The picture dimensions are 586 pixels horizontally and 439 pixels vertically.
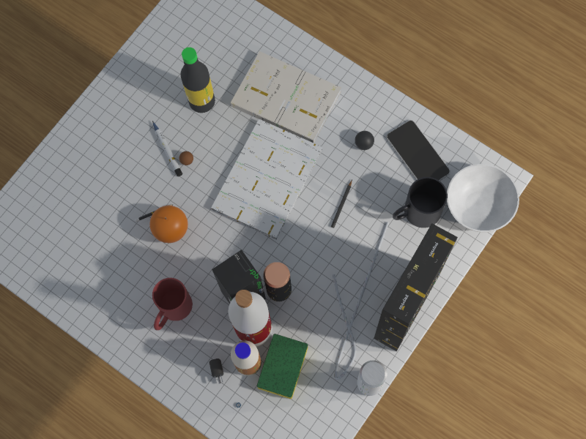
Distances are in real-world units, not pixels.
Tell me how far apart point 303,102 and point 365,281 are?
425 mm

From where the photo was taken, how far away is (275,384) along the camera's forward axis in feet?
6.493

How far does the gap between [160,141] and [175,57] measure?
0.213 meters

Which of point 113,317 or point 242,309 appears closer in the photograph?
point 242,309

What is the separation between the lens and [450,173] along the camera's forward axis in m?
2.131

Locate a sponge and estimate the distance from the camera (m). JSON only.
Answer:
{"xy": [282, 366], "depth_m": 1.990}

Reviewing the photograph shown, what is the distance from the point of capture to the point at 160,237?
205.5 cm

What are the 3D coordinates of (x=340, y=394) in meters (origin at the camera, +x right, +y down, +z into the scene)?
(0.098, 0.358, 2.002)

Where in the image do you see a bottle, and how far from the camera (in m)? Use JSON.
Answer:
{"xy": [250, 317], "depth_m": 1.828}

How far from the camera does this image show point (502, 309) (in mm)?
2927

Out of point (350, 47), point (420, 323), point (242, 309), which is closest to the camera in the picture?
point (242, 309)

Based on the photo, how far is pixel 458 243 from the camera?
82.30 inches

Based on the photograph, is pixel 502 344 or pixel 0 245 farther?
pixel 502 344

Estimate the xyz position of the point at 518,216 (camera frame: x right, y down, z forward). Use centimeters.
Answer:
(69.6, -1.0, 301.3)

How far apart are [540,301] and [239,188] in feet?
4.005

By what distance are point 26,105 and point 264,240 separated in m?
1.395

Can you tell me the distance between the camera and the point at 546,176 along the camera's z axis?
3.049 metres

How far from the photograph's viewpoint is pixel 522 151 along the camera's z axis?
3.075m

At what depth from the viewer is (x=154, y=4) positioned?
3263 millimetres
